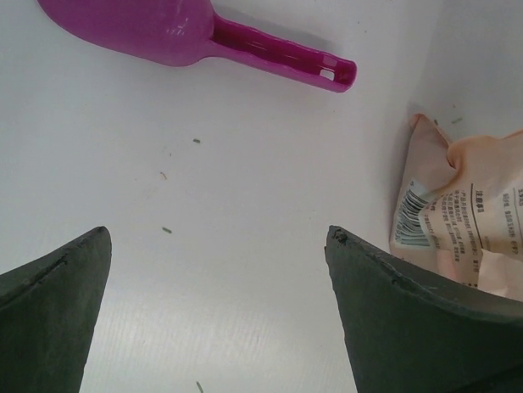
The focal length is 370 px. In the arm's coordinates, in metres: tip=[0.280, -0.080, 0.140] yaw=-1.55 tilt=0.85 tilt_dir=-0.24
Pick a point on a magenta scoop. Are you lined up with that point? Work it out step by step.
Magenta scoop: pixel (155, 23)
Going straight down, the gripper lands at: (169, 202)
Error right in the picture ~ -0.014 m
Error up in the picture ~ 0.117 m
Picture right, in the arm's axes = (cos(yaw), sin(yaw)) = (cos(-1.55), sin(-1.55)) = (0.021, -1.000)
Picture up, in the arm's axes = (-sin(yaw), cos(yaw)) = (1.000, 0.021)
Move = error right * picture right + error up * picture up = -0.014 * (0.021, -1.000) + 0.117 * (1.000, 0.021) = (0.117, 0.016) m
Goal = tip + move = (0.280, -0.080) + (0.117, 0.016) = (0.397, -0.064) m
Distance to move = sqrt(0.117**2 + 0.016**2) = 0.118 m
Lined up (within 0.02 m)? 0.118 >= 0.02, so no
